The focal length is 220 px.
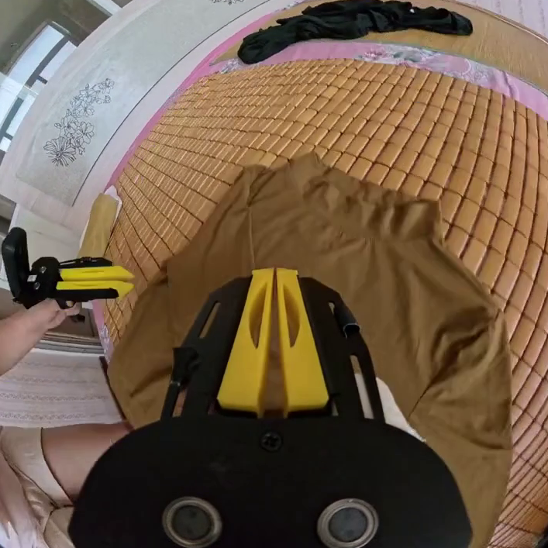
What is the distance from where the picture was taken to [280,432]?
0.05m

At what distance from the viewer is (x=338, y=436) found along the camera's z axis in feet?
0.15

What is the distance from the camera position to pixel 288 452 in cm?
4.2

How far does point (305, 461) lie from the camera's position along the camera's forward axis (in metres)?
0.04

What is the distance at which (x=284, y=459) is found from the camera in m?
0.04

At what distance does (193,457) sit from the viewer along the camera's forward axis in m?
0.04
